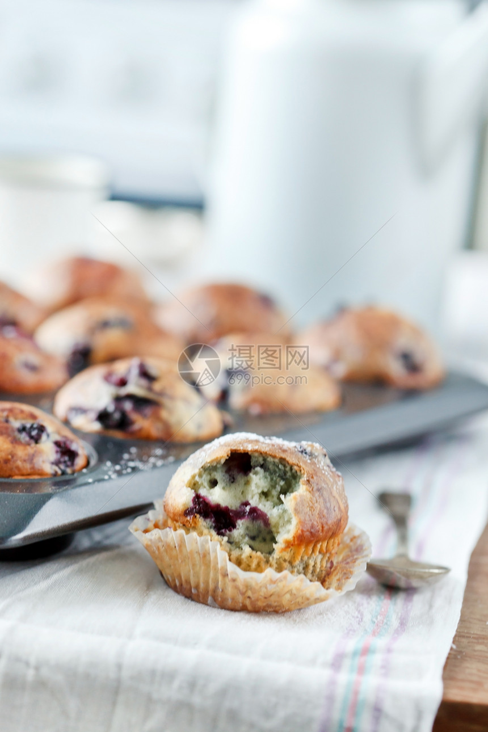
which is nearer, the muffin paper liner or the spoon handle muffin paper liner
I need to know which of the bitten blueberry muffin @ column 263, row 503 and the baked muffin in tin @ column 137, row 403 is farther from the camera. baked muffin in tin
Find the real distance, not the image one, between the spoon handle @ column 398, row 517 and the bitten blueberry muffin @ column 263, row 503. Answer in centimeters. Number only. 9.2
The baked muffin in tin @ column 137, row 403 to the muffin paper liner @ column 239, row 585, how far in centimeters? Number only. 13.6
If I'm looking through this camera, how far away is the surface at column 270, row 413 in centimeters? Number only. 56.5
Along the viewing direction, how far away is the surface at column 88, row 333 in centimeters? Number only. 61.7
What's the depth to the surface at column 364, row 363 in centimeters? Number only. 64.1
